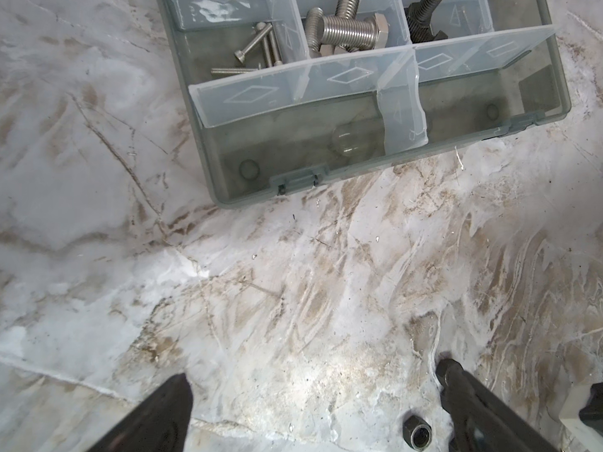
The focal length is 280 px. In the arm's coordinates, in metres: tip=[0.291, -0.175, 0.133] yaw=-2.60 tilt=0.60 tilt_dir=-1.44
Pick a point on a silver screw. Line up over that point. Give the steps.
Silver screw: pixel (256, 40)
Where the gripper would land: (275, 316)
Error right in the picture ≈ -0.018 m
Error up in the picture ≈ 0.193 m
Picture right, in the arm's axes = (cos(yaw), sin(yaw)) = (cos(-2.60), sin(-2.60)) = (-0.857, -0.516)
Picture up, in the arm's axes = (-sin(yaw), cos(yaw)) = (0.516, -0.857)
Move = error right × picture right + error up × picture up = -0.018 × (-0.857, -0.516) + 0.193 × (0.516, -0.857) = (0.115, -0.156) m
Goal = tip + move = (0.291, -0.175) + (0.115, -0.156) = (0.406, -0.331) m
Distance to move = √(0.115² + (-0.156)²) = 0.194 m
Lined up to begin with (within 0.02 m)? 0.194 ≥ 0.02, so no
